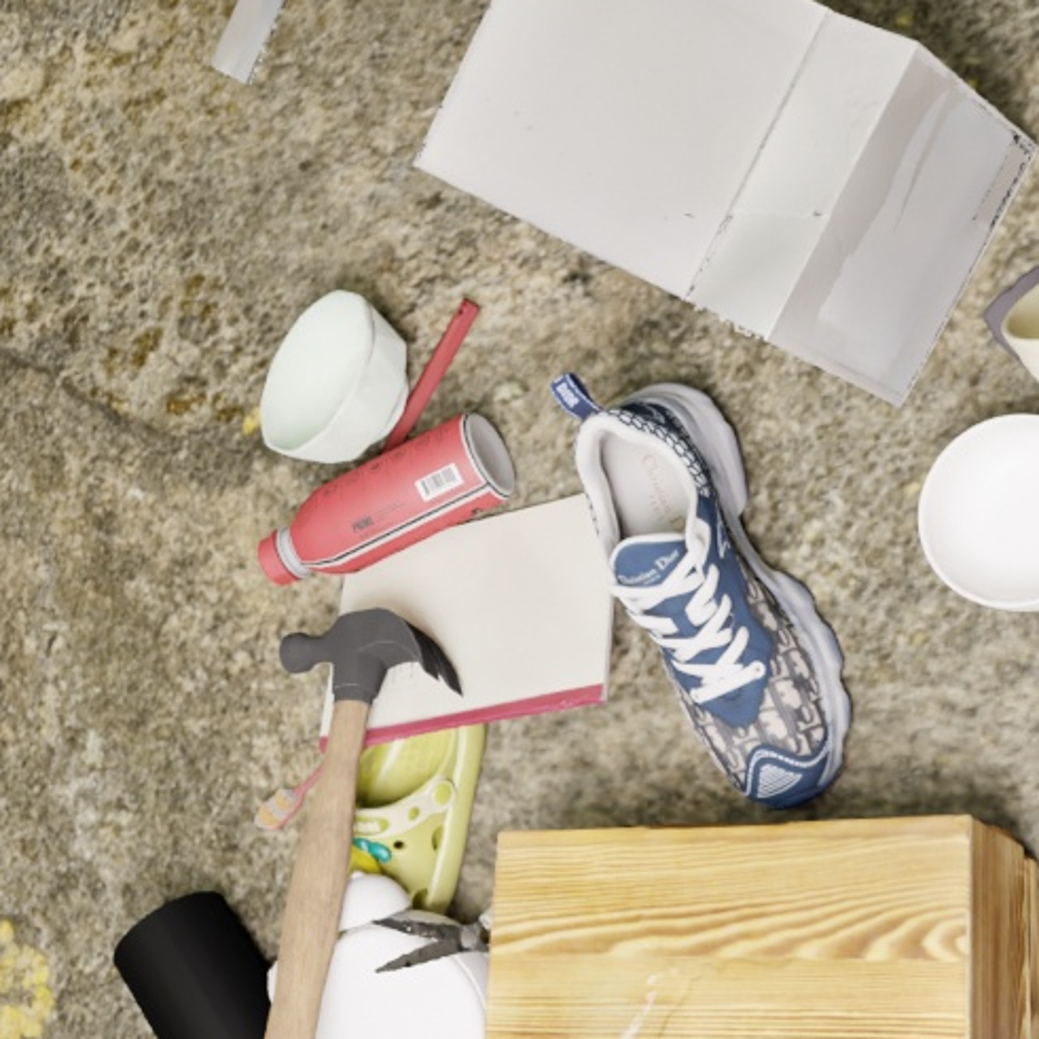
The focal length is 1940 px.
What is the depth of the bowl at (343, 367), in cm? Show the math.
Edge pixels: (333, 290), (333, 464)
Physical size across the line of sight ≈ 11.5 cm
Size in the image = 464 - 290 = 174 px
Depth = focal length × physical size / size in the image = 1940 × 11.5 / 174 = 128.2 cm
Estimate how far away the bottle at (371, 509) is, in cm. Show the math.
Edge pixels: (259, 563), (507, 449)
Physical size across the line of sight ≈ 17.8 cm
Size in the image = √((507 - 259)² + (563 - 449)²) = 273 px
Depth = focal length × physical size / size in the image = 1940 × 17.8 / 273 = 126.5 cm
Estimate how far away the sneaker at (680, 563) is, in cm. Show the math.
Edge pixels: (567, 372), (783, 807)
Physical size across the line of sight ≈ 27.5 cm
Size in the image = √((783 - 567)² + (807 - 372)²) = 486 px
Depth = focal length × physical size / size in the image = 1940 × 27.5 / 486 = 109.8 cm
